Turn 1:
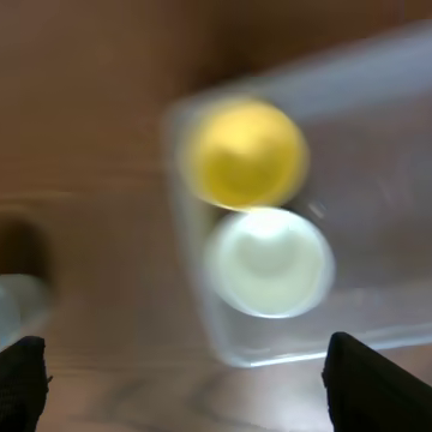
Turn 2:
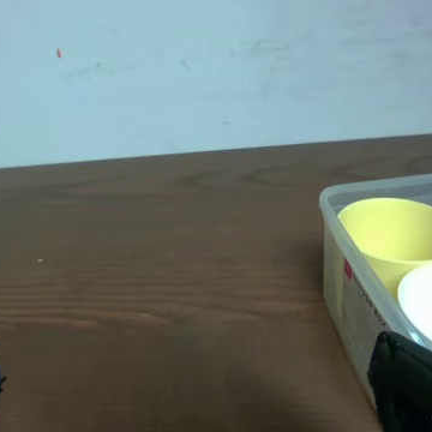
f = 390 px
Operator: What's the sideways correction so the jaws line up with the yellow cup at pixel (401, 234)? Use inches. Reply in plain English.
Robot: 6.4 inches to the right, more or less.
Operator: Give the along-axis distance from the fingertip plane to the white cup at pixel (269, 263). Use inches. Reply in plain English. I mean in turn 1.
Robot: 6.4 inches in the pointing direction.
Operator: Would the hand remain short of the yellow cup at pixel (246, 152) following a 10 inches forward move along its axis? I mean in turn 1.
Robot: nope
